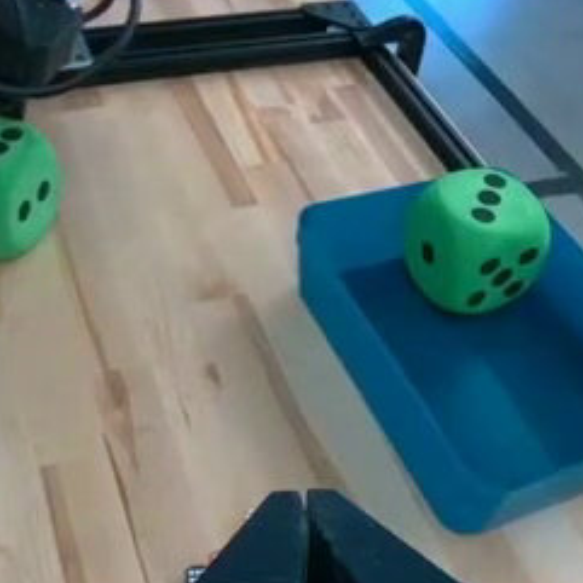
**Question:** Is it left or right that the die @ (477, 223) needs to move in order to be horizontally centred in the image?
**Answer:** left

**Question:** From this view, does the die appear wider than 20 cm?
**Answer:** No.

